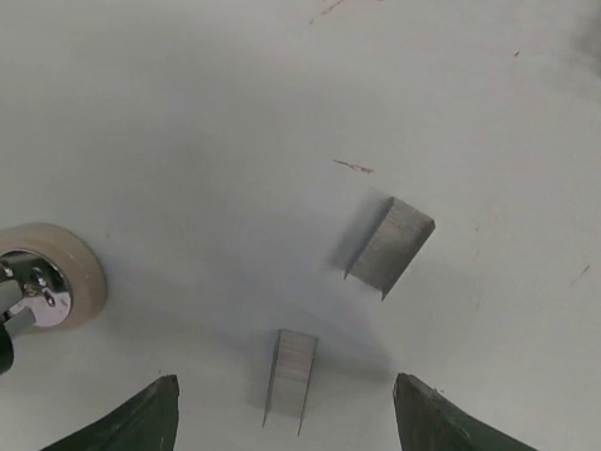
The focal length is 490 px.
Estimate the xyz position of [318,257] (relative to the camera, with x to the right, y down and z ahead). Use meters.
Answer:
(0.005, 0.009, 0.145)

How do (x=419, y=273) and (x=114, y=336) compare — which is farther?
(x=114, y=336)

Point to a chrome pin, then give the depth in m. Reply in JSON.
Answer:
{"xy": [5, 294], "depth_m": 0.140}

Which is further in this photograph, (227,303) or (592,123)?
(227,303)

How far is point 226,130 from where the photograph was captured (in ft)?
0.432

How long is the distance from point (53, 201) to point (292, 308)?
82 mm

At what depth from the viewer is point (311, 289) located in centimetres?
15.2

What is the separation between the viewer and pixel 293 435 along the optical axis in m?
0.186

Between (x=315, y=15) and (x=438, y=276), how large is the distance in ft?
0.251

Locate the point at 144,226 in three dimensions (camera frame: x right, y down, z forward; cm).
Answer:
(-4.8, 0.0, 15.2)

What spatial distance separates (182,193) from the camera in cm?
14.3

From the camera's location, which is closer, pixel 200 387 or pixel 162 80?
pixel 162 80

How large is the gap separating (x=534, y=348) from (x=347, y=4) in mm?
111

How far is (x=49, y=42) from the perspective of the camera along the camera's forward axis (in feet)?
0.423

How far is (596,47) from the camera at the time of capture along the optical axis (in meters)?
0.107

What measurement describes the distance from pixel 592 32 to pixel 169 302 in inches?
5.42

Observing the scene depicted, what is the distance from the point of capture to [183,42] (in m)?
0.123

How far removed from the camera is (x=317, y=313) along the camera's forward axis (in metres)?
0.156
